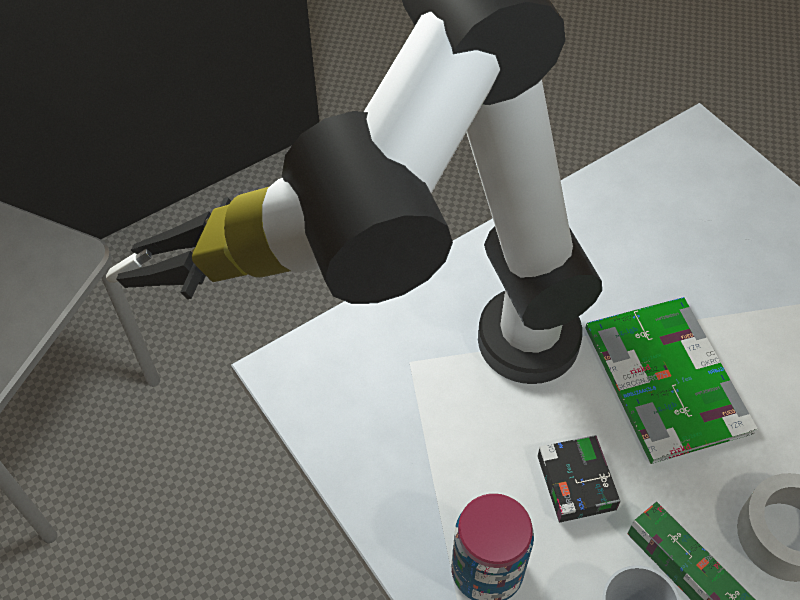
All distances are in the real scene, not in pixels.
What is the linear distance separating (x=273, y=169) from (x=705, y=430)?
1.524 metres

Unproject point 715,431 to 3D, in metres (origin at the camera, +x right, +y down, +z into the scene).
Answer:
(0.382, 0.159, 1.207)

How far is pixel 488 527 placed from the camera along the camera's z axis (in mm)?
1020

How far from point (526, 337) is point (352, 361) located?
22.7 cm

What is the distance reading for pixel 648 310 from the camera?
4.284 feet

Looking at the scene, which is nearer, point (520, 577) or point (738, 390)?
point (520, 577)

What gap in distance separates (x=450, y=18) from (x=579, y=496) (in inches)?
23.95

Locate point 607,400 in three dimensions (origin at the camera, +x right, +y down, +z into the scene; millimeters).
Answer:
(259, 125, 1246)

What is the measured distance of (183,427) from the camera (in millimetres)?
2082

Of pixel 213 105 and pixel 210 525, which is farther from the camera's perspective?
pixel 213 105

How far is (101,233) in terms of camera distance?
234.3cm

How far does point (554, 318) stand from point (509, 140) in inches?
12.54

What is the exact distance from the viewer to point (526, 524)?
3.352ft

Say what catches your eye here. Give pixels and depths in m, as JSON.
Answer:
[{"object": "book", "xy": [669, 380], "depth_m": 1.247}, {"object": "box", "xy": [578, 478], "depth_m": 1.157}]

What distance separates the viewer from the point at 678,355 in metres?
1.267

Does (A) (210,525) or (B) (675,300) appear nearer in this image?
(B) (675,300)

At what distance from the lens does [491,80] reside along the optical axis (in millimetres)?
782

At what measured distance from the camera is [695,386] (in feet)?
4.074
